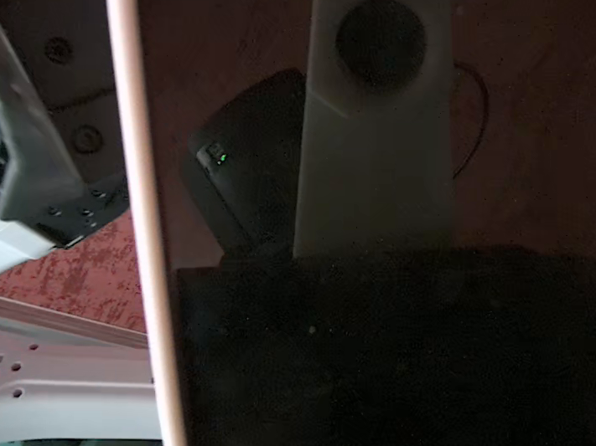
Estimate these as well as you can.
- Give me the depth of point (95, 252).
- 780 mm
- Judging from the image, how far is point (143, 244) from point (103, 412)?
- 386 mm
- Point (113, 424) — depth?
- 436 mm
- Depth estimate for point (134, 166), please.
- 77 mm
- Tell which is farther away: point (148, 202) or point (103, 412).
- point (103, 412)
